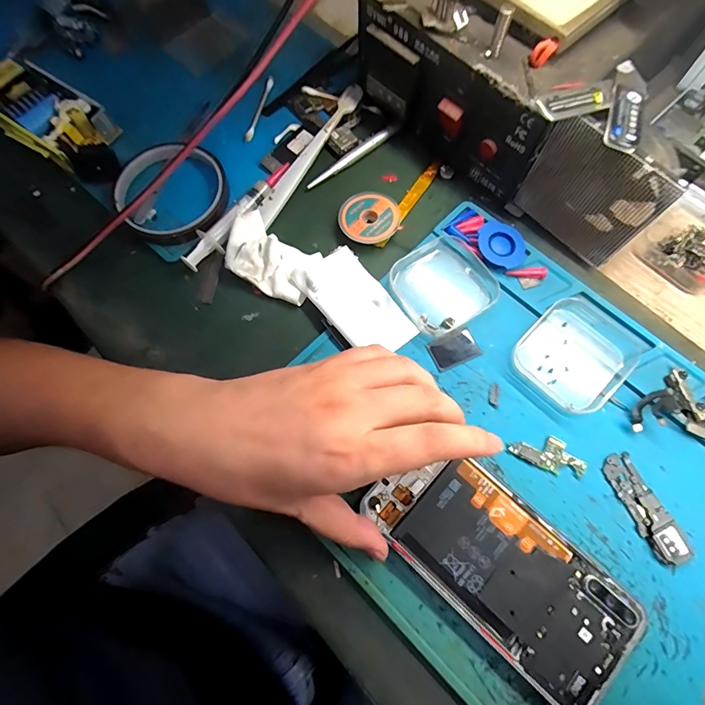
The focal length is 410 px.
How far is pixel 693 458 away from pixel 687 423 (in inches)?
0.84

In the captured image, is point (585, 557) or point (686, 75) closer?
point (585, 557)

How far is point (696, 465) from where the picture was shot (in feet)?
0.822

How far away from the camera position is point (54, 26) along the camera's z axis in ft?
1.194

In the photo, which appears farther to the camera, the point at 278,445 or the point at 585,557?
the point at 585,557

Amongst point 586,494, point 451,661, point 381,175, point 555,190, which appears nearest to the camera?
point 451,661

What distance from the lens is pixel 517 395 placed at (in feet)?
0.881

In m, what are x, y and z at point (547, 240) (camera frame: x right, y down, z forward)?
(0.148, -0.085, 0.309)

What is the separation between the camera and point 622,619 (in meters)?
0.219

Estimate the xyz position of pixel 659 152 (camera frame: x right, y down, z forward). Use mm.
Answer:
(172, -112, 228)

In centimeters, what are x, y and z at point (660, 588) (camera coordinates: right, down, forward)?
(17.5, 13.4, 23.1)

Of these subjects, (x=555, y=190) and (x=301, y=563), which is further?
(x=555, y=190)

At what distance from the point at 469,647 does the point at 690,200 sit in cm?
35.1

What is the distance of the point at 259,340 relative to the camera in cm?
29.0

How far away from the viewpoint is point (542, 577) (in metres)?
0.226

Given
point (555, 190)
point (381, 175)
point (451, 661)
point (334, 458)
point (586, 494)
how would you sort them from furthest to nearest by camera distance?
point (381, 175), point (555, 190), point (586, 494), point (451, 661), point (334, 458)

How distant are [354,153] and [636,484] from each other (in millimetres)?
308

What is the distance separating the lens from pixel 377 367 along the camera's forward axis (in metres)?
0.223

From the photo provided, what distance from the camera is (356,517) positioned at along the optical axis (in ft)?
0.738

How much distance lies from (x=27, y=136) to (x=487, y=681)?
478 millimetres

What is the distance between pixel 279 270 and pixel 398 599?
0.225 meters

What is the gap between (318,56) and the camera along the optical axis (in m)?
0.363

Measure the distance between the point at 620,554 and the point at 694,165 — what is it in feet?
0.739
